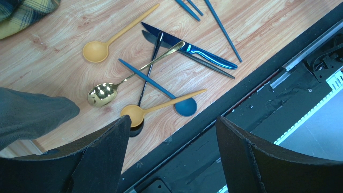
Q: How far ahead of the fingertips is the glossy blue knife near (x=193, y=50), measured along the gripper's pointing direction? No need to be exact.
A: 22 cm in the pointing direction.
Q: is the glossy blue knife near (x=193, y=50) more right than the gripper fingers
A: Yes
